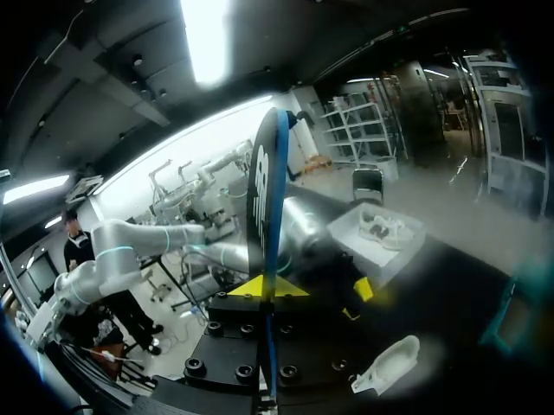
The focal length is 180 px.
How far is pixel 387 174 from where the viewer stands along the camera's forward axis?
2761 millimetres

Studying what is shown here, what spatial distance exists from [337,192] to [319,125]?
2452 mm

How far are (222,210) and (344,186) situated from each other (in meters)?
2.972

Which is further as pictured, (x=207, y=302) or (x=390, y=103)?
(x=390, y=103)

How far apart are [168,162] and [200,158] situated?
9.057 ft

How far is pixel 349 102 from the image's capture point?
11.472 ft

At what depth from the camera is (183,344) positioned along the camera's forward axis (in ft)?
4.362

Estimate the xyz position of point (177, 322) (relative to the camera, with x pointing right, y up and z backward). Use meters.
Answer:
(-1.105, -1.349, -1.656)

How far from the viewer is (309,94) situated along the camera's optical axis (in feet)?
14.723

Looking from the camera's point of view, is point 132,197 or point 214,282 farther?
point 132,197

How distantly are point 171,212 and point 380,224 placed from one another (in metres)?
1.922

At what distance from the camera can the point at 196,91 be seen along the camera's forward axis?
3459mm

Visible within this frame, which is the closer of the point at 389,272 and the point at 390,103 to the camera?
the point at 389,272

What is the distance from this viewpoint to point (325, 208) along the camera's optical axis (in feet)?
3.903

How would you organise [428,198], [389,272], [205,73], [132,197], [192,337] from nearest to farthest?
[389,272] < [192,337] < [205,73] < [428,198] < [132,197]

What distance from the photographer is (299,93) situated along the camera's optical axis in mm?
4429

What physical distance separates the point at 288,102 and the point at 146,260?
495.3 cm

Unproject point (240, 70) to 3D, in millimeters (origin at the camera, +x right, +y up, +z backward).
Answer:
(-738, 3321, -3403)

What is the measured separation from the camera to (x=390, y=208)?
6.913 ft

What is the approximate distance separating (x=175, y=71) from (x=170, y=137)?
6.613 ft

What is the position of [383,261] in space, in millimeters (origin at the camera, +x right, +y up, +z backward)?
(427, -199, -583)

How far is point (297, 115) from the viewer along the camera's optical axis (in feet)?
14.876

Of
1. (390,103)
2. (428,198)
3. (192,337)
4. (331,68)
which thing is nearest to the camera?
(192,337)
